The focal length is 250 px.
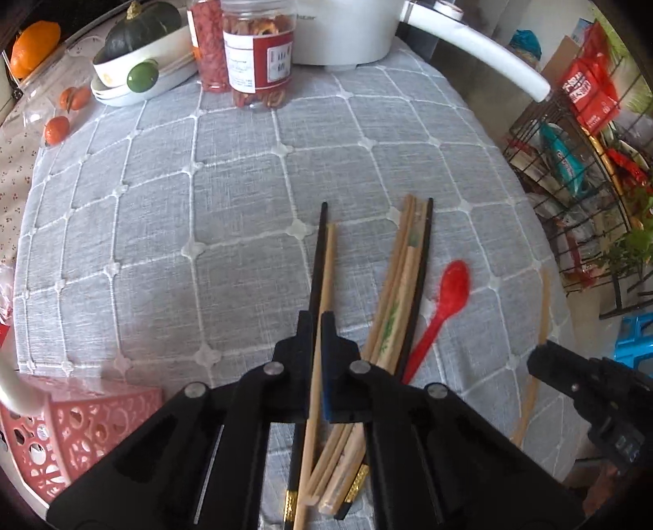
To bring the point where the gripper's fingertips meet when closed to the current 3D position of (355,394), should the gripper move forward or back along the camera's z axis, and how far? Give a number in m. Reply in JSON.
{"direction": "back", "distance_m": 0.058}

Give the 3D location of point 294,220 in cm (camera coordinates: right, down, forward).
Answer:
(-1.4, -2.4, 16.9)

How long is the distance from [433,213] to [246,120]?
17.9 cm

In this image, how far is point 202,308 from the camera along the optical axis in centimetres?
14.4

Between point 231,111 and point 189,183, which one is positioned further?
point 231,111

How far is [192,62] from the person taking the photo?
0.601 ft

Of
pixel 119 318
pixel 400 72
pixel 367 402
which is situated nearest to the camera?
pixel 367 402

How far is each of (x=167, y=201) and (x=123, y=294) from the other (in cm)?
7.7

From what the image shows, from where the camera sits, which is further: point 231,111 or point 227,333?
point 231,111

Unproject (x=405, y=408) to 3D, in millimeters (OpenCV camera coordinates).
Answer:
(26, 44, 59)

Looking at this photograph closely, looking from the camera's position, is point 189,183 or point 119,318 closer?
point 119,318

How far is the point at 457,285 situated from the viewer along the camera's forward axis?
0.157m

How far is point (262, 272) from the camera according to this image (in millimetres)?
155

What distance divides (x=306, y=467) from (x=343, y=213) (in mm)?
172

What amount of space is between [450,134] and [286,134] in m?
0.171

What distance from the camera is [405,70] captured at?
250mm

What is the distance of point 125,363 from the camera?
12.5 centimetres

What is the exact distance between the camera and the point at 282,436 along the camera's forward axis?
12.3 cm

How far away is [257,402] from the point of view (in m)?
0.064

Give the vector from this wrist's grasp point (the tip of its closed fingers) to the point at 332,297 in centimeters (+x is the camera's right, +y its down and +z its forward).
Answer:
(1.0, -0.9, 2.4)

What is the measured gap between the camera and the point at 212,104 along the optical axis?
7.88 inches

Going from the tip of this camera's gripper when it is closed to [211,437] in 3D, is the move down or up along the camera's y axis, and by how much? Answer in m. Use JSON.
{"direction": "down", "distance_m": 0.021}

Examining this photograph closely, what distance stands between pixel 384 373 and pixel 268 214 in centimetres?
12.7

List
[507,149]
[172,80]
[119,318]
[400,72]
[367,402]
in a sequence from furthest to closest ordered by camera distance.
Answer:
[507,149] → [400,72] → [172,80] → [119,318] → [367,402]

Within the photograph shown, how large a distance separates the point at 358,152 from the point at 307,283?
4.57 inches

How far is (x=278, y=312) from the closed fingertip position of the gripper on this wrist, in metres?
0.029

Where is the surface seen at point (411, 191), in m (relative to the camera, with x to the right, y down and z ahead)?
(0.077, -0.052, 0.186)
